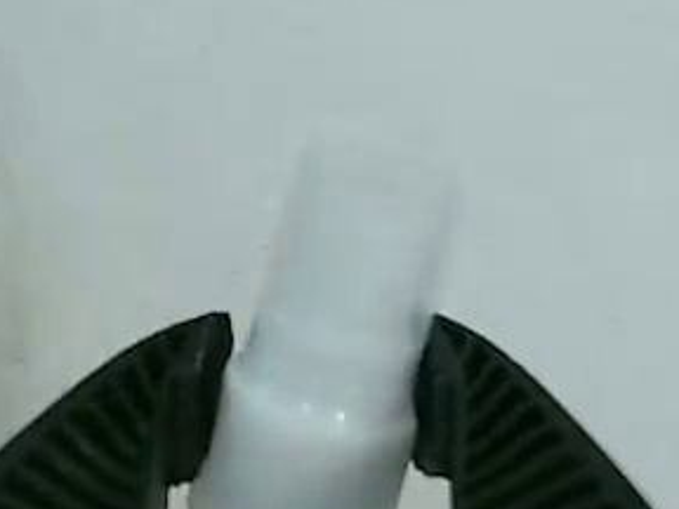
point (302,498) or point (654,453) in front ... point (302,498)
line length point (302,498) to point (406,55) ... 0.182 m
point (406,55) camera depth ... 0.285 m
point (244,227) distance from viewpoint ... 0.286 m
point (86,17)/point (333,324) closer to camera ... point (333,324)
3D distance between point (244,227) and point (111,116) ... 0.047 m
